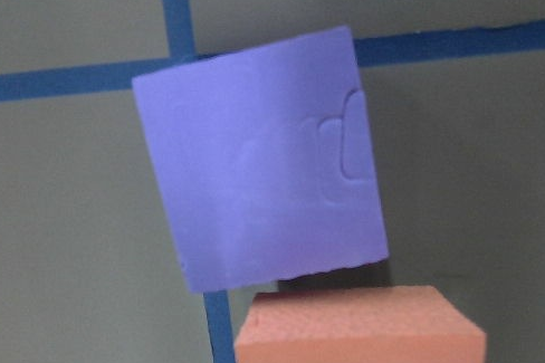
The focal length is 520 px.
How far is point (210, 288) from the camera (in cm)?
14.7
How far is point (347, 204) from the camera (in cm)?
13.9
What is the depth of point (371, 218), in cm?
13.9
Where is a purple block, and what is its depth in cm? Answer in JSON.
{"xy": [257, 134], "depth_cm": 13.6}
